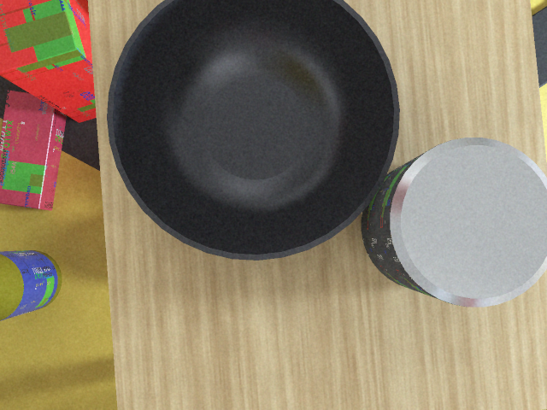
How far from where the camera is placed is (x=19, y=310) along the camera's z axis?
0.647m

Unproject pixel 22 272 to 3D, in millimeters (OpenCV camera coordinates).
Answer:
(-223, 60, 638)

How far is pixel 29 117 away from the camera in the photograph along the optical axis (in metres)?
0.714

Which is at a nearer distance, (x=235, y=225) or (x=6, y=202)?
(x=235, y=225)

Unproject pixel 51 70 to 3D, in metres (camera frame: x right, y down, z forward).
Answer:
(-0.173, -0.105, 0.561)

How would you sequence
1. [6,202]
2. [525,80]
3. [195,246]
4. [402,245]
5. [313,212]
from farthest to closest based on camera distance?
1. [6,202]
2. [525,80]
3. [313,212]
4. [195,246]
5. [402,245]

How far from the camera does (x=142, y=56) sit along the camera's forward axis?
0.384 meters

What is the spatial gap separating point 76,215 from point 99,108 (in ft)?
1.160

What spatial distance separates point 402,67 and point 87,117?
418 mm

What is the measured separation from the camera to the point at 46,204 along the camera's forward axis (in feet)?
2.396

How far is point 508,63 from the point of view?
42.3 centimetres

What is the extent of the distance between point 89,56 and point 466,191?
0.368m

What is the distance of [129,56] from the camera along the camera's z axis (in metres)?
0.374

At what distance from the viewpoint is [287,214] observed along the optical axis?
1.317 feet

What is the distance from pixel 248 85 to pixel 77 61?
0.201 m

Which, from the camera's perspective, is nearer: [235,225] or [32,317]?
[235,225]

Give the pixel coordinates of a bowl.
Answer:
[253, 122]

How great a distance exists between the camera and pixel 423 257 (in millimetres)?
307
